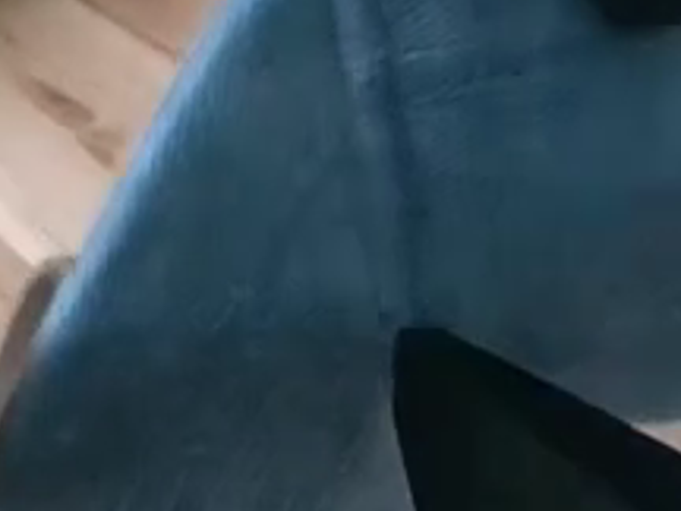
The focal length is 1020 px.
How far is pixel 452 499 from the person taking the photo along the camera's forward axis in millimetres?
98

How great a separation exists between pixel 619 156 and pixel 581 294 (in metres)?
0.018

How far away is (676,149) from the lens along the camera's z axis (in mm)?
110

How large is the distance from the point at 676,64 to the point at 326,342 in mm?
43

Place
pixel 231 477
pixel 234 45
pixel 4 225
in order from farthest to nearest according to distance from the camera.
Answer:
1. pixel 4 225
2. pixel 231 477
3. pixel 234 45

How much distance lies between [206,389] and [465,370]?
0.027m

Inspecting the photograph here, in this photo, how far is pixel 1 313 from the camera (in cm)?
33.1

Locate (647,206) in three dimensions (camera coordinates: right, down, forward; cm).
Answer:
(3.1, -0.5, 11.4)

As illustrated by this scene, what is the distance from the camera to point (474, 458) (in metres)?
0.094

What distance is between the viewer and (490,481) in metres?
0.092

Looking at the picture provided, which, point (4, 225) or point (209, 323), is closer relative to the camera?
point (209, 323)

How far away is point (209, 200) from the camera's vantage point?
95 mm

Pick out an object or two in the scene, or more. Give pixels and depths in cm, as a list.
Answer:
- grey cloth (383,253): 10.6 cm

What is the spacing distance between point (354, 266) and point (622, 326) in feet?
0.117

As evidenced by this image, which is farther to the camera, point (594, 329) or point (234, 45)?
point (594, 329)

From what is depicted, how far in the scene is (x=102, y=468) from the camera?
10.7cm

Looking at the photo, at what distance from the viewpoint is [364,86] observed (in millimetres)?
95

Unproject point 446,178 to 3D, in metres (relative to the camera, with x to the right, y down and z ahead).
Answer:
(0.010, -0.008, 0.104)
